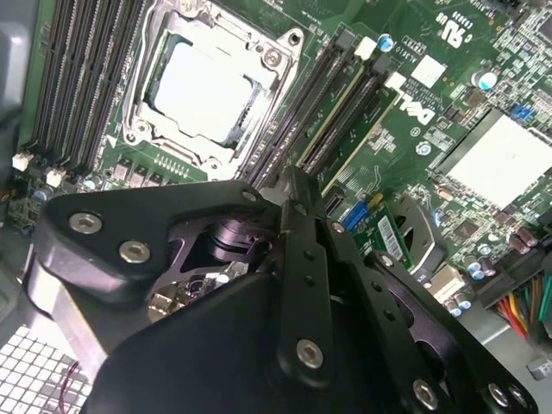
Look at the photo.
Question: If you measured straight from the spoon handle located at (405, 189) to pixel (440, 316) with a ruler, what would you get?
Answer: This image doesn't seem to have a spoon handle in it.

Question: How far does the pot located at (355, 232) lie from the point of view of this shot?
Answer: I don't see any pot in this image.

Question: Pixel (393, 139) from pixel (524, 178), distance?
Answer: They're about 7.5 cm apart.

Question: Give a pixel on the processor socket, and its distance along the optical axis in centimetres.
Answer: (203, 82), 17.6 cm

